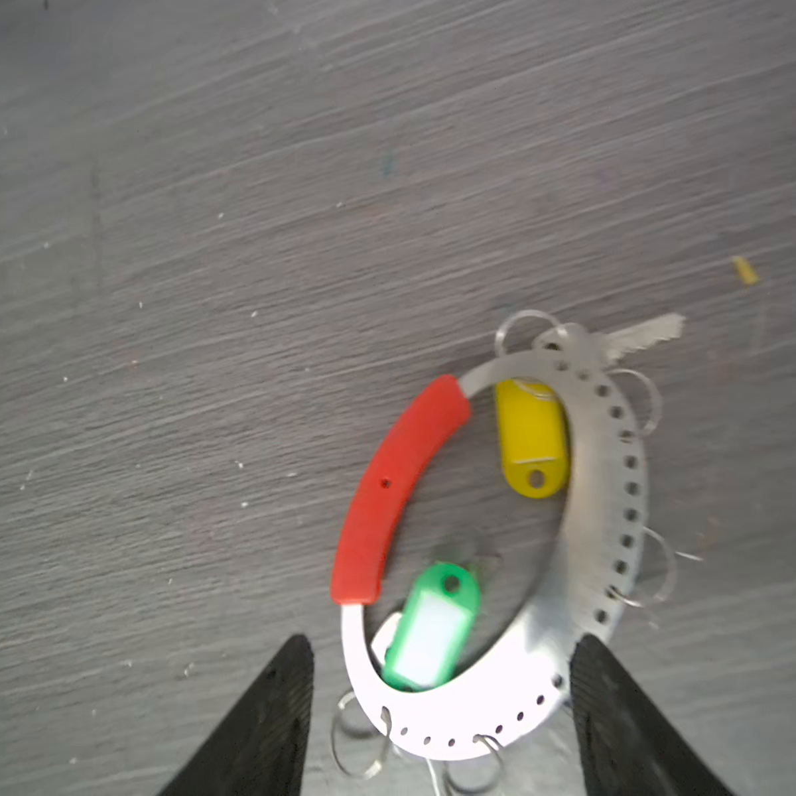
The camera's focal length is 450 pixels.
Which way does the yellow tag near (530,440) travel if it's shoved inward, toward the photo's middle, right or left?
Left.
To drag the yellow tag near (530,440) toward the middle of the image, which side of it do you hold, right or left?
Left.
